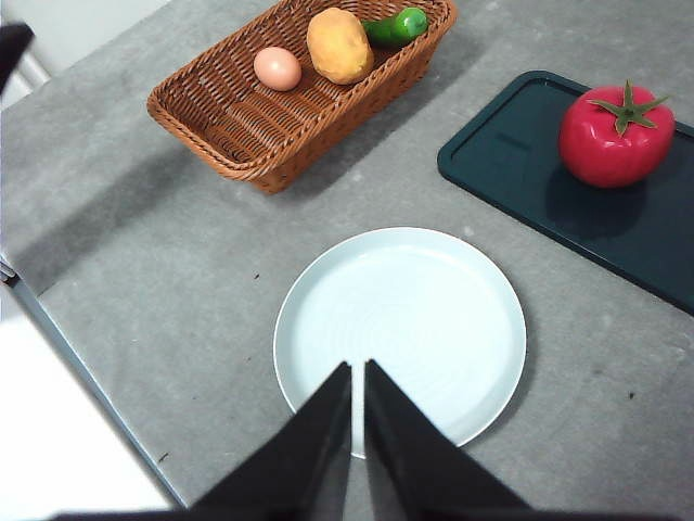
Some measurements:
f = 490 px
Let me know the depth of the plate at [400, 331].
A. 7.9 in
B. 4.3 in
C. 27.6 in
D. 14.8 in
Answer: D. 14.8 in
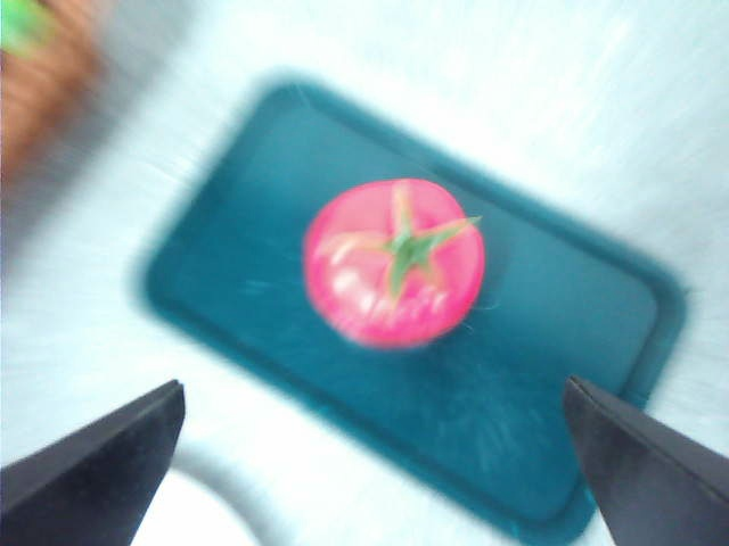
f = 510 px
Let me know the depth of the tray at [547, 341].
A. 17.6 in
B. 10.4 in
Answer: B. 10.4 in
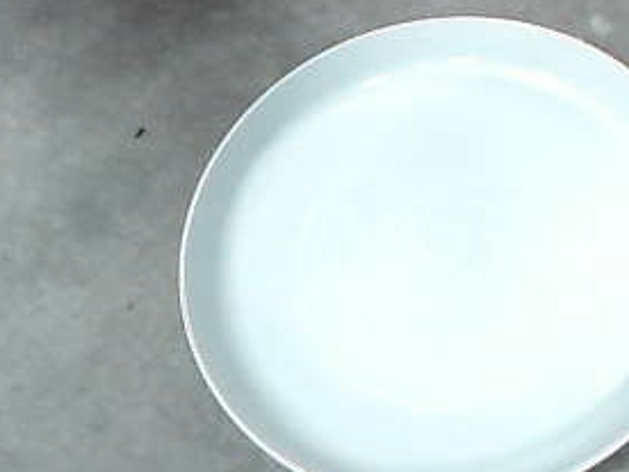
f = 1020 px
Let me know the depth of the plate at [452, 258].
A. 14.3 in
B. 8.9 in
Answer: A. 14.3 in
